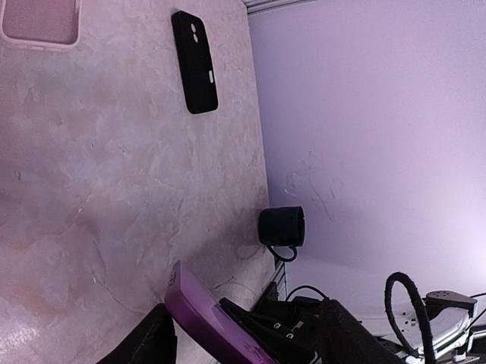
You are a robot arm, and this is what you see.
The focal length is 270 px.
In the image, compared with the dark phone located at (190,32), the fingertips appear lower.
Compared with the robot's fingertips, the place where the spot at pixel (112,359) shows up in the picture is lower.
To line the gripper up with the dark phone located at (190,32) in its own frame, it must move 133 mm up.
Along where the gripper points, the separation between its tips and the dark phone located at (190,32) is 344 mm.
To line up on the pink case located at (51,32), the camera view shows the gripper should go up.
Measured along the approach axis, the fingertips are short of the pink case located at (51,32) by 125 mm.
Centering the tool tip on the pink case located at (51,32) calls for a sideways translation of 153 mm to the left.
